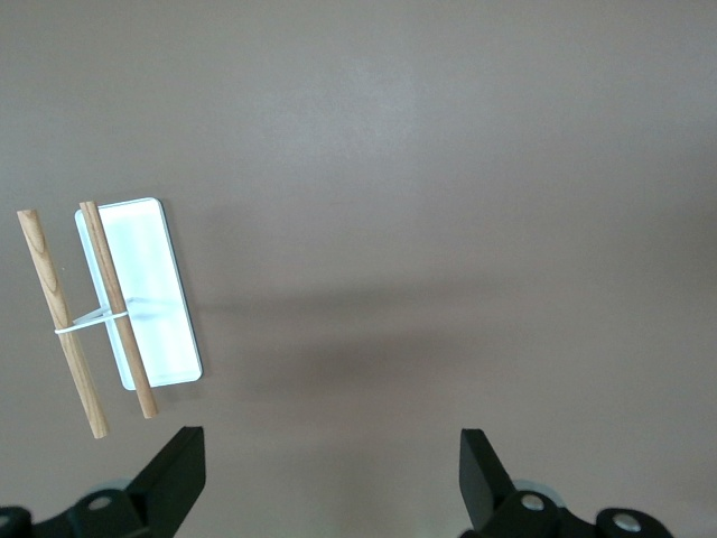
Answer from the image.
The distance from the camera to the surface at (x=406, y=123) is 0.50 meters.
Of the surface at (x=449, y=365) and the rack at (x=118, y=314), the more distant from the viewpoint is the surface at (x=449, y=365).
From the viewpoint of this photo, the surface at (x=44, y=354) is 0.57 meters away.
